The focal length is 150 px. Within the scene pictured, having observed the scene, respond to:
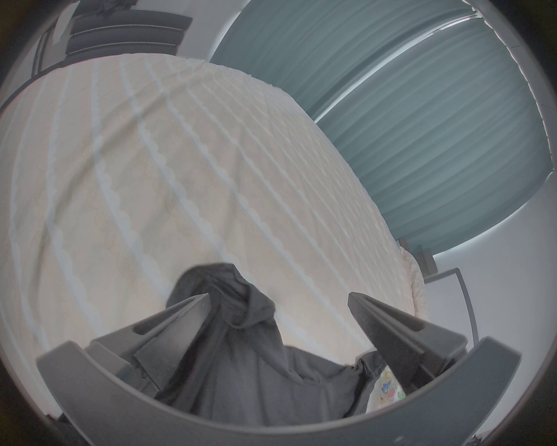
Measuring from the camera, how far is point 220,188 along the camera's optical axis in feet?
0.692

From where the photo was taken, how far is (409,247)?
4.217 feet

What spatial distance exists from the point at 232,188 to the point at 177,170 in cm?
8.4

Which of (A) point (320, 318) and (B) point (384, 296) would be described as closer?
(A) point (320, 318)

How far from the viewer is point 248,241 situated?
0.204m

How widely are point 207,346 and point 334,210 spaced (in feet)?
1.391

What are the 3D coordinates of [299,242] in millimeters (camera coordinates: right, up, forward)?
(39, -36, 271)

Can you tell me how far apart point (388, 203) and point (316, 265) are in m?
1.360

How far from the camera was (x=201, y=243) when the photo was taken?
0.532ft

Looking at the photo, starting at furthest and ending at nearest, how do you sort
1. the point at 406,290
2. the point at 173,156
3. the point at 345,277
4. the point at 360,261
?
the point at 406,290
the point at 360,261
the point at 345,277
the point at 173,156

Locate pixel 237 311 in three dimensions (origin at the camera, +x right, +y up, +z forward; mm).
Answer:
(-43, -93, 141)

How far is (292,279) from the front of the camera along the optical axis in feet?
0.735

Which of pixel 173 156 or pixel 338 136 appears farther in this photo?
pixel 338 136

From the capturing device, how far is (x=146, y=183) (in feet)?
0.464

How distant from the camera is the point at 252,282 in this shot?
18.2cm

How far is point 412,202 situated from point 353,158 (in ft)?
2.262

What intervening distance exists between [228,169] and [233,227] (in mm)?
105

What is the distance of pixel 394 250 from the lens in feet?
2.731

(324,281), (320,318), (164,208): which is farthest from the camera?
(324,281)

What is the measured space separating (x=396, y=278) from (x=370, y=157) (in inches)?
38.83

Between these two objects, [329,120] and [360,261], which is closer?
[360,261]

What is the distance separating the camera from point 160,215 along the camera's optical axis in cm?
14.2

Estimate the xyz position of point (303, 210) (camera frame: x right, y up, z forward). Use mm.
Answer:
(55, 27, 321)
